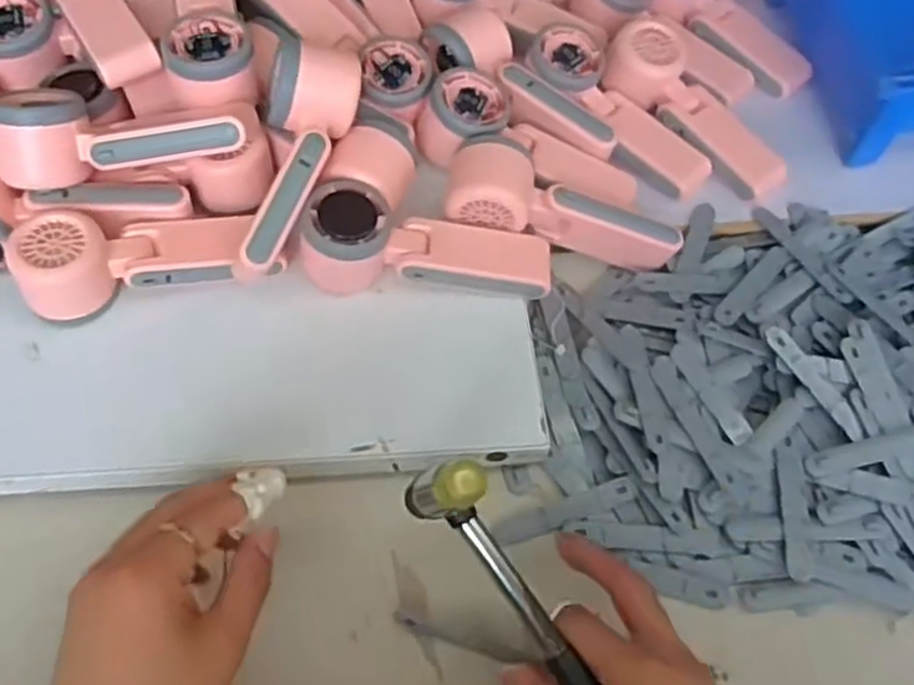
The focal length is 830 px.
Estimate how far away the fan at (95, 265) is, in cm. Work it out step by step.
Edge pixels: (12, 278), (253, 217)
True size ≈ 16.0 cm
Apparent size = √((253 − 12)² + (278 − 217)²) = 249 px
Distance from the camera = focal length × true size / apparent size = 830 × 16.0 / 249 = 53.3 cm
